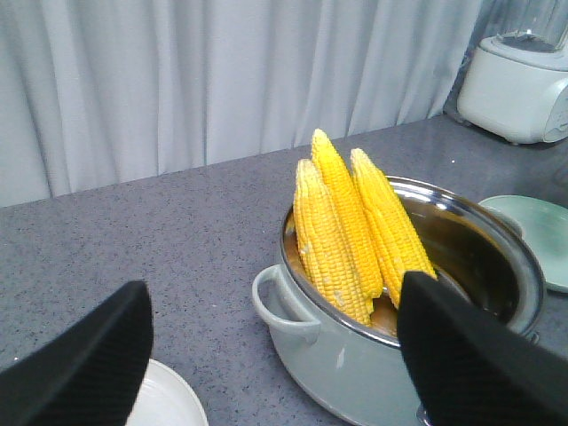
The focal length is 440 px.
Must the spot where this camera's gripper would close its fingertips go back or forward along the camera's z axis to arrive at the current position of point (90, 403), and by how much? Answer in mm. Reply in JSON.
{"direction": "back", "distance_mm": 38}

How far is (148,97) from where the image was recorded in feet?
2.16

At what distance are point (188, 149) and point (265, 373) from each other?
15.98 inches

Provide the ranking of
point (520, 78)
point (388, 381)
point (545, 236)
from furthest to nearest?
1. point (520, 78)
2. point (545, 236)
3. point (388, 381)

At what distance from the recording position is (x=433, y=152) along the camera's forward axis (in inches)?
34.65

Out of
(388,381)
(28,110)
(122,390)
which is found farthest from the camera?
(28,110)

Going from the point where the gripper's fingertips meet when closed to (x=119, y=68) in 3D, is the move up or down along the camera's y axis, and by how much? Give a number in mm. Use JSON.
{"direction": "up", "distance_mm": 208}

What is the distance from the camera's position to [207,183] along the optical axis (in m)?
0.73

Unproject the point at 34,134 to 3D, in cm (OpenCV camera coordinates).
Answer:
(-33.0, -8.4, 60.9)

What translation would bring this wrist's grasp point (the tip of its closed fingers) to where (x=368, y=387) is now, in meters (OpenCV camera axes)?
(0.075, 0.123, 0.234)

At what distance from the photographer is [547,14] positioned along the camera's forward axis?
2.794 feet

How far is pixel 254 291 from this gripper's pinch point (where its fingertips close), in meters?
0.26

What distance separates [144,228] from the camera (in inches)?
24.64

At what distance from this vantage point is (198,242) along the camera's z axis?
0.61 meters

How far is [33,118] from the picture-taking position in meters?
0.60

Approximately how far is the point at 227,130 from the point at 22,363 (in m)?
0.69

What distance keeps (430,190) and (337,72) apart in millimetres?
395

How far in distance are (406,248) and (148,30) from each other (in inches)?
17.34

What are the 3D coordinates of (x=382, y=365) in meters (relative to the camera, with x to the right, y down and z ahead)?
(0.082, 0.130, 0.339)

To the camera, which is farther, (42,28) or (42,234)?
(42,234)

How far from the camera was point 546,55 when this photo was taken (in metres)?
0.84

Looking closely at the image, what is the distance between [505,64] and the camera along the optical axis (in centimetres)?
85.6

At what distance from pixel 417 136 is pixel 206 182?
0.47 meters

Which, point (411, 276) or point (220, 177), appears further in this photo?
point (220, 177)

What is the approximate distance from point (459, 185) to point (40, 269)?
0.67 meters

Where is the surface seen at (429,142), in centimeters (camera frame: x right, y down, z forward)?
(32.0, -11.0, 91.4)

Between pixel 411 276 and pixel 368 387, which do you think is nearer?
pixel 411 276
